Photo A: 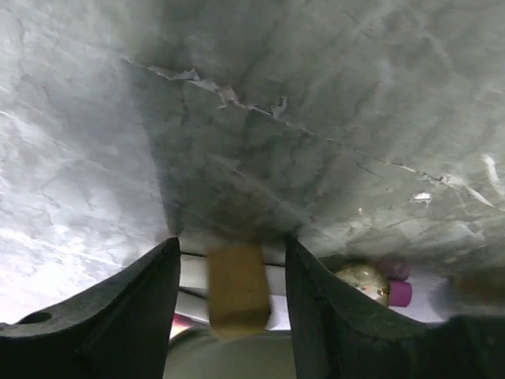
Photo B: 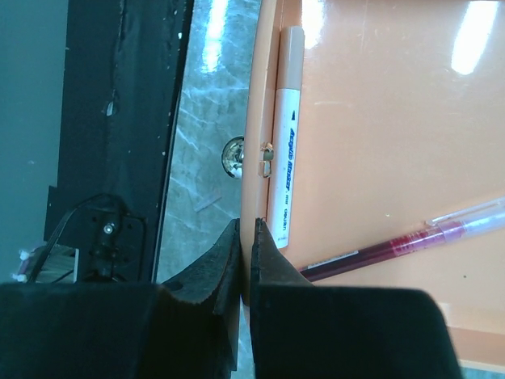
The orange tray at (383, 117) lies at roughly 16 cm from the camera.
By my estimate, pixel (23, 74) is 34 cm from the camera.
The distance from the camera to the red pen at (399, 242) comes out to 17 cm.
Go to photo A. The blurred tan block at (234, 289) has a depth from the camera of 15 cm.
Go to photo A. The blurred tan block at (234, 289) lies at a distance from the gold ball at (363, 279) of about 5 cm.
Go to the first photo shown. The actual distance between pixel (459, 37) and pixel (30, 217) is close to 14 cm.
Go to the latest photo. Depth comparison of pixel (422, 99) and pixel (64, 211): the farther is pixel (64, 211).
